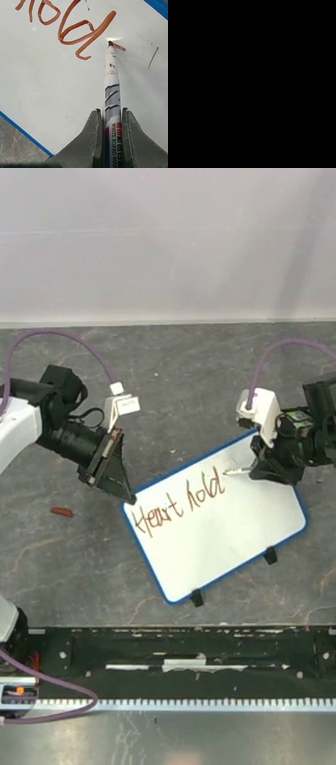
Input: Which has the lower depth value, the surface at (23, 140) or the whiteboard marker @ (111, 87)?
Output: The whiteboard marker @ (111, 87)
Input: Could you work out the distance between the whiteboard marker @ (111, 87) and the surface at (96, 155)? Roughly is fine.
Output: 7 cm
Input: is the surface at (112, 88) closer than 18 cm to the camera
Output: Yes
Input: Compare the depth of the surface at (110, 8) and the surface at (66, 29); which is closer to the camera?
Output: The surface at (110, 8)
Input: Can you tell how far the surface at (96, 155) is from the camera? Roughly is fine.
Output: 8 cm
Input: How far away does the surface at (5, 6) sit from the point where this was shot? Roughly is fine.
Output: 22 cm
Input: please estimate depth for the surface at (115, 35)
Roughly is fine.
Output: 17 cm
